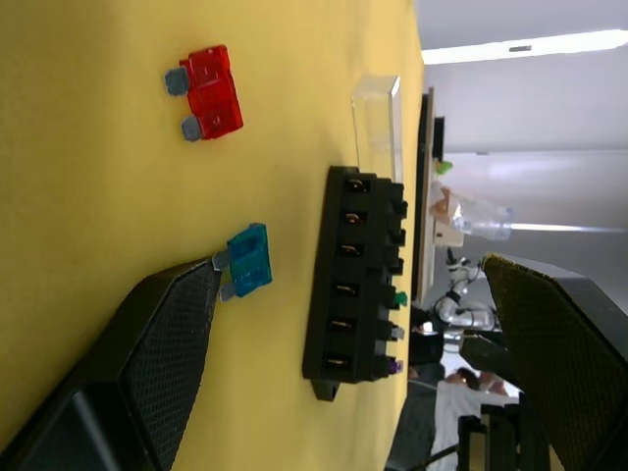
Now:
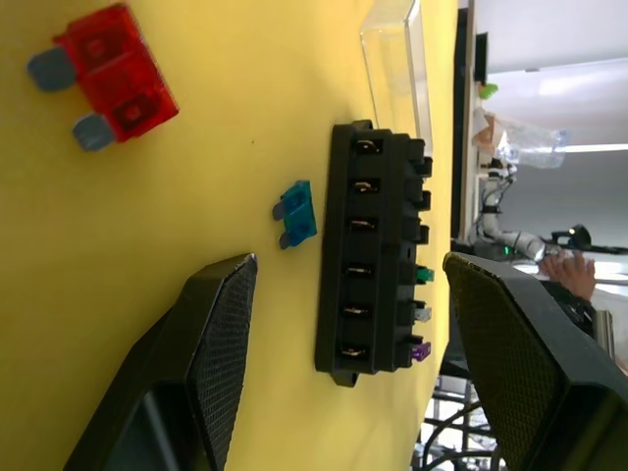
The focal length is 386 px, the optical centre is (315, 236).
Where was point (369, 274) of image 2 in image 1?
[354, 293]
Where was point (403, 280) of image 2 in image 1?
[383, 301]
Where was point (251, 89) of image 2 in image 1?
[279, 125]
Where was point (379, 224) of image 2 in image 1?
[364, 250]
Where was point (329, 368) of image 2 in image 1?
[315, 375]
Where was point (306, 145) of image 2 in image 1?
[310, 178]
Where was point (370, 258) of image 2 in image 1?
[356, 279]
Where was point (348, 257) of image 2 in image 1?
[337, 277]
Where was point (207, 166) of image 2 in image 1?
[247, 175]
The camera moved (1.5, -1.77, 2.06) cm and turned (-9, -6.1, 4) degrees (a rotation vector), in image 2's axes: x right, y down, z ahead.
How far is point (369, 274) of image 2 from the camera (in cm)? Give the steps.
Same point in image 1: (354, 293)
Lens distortion: small
Corrected for the turn = (354, 293) rotated by (9, 6.1, -4) degrees = (397, 228)
Shift in y = 228 − 274 = -46 px
Pixels from centre = 228 − 236 = -8 px
Depth = (focal length × move down − pixels from centre × move ahead) ÷ shift = (386 × (-1.77) − (-8) × 2.06) ÷ (-46) = (-683.22 − (-16.48)) ÷ (-46) = -666.74 ÷ (-46) = 14.5 cm
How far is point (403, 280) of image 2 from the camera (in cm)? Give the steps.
Same point in image 1: (383, 301)
Lens distortion: small
Corrected for the turn = (383, 301) rotated by (9, 6.1, -4) degrees = (428, 234)
Shift in y = 234 − 280 = -46 px
Pixels from centre = 234 − 236 = -2 px
Depth = (focal length × move down − pixels from centre × move ahead) ÷ shift = (386 × (-1.77) − (-2) × 2.06) ÷ (-46) = (-683.22 − (-4.12)) ÷ (-46) = -679.1 ÷ (-46) = 14.8 cm
